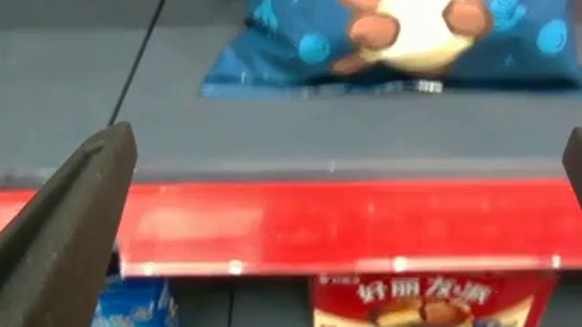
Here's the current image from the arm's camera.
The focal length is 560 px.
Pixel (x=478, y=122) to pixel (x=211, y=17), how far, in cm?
18.8 cm

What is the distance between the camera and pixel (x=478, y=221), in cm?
24.8 cm

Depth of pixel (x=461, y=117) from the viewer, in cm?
27.6 cm

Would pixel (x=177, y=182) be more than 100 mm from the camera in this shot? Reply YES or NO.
YES

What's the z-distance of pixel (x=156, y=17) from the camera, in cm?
37.5 cm

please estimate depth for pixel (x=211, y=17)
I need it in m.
0.367 m

